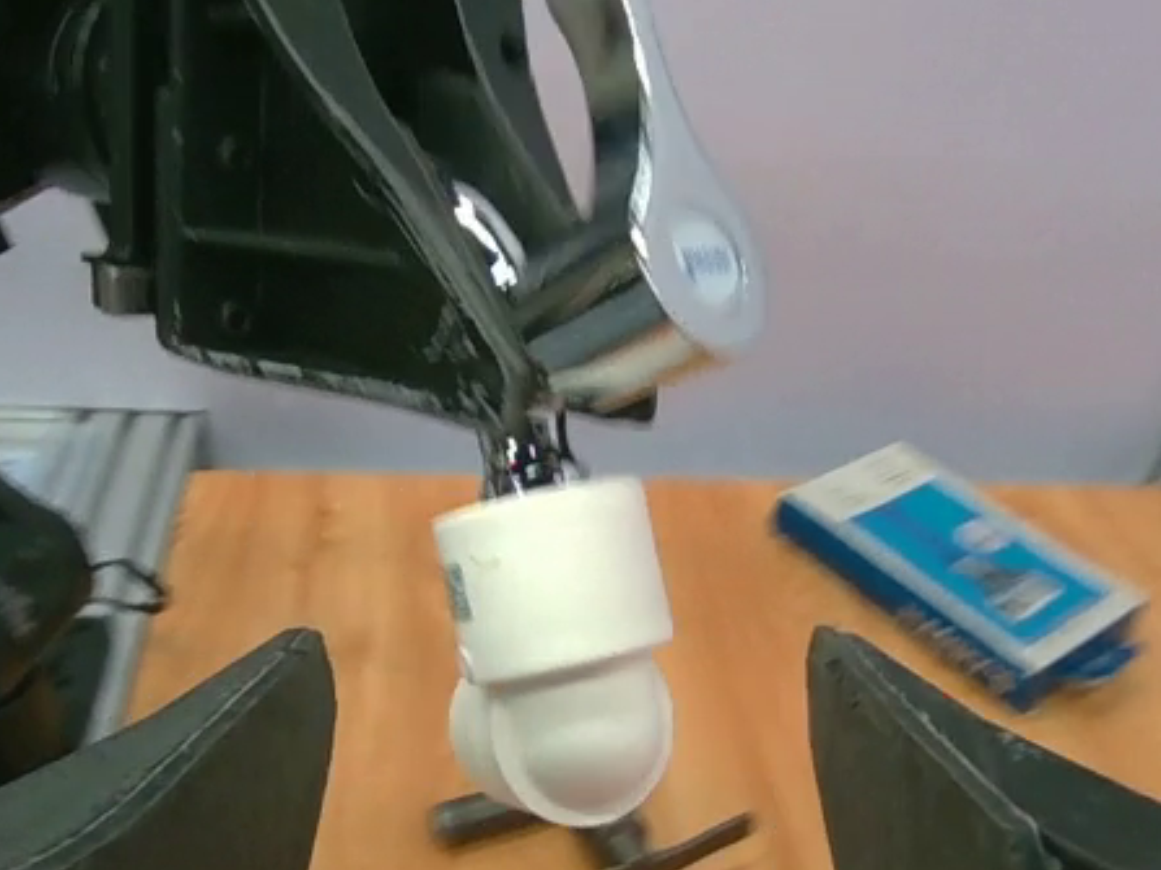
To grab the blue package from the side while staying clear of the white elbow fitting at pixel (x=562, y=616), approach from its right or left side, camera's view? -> Right
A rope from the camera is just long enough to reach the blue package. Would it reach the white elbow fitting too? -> Yes
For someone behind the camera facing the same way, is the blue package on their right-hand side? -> Yes
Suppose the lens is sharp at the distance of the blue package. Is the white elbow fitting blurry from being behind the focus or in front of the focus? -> In front of the focus
